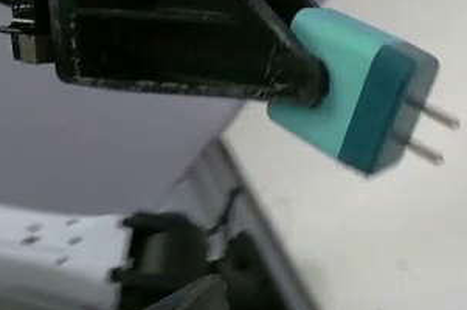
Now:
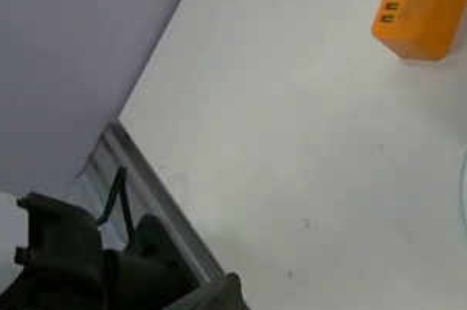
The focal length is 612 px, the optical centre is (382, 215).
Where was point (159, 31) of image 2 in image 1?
hidden
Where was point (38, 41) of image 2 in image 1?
hidden
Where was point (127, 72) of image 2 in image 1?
hidden
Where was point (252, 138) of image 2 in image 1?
[356, 176]
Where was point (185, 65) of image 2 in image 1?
hidden
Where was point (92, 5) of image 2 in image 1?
hidden
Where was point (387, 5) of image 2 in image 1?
out of view
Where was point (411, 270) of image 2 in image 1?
out of view
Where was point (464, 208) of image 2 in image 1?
out of view
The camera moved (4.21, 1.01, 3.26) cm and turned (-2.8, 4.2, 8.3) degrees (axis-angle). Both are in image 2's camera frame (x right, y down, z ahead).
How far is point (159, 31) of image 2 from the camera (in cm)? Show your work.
Match in image 1: hidden, so can't triangulate
Depth ≈ 72.1 cm
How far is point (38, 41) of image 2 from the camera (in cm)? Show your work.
Match in image 1: hidden, so can't triangulate
Depth ≈ 65.2 cm
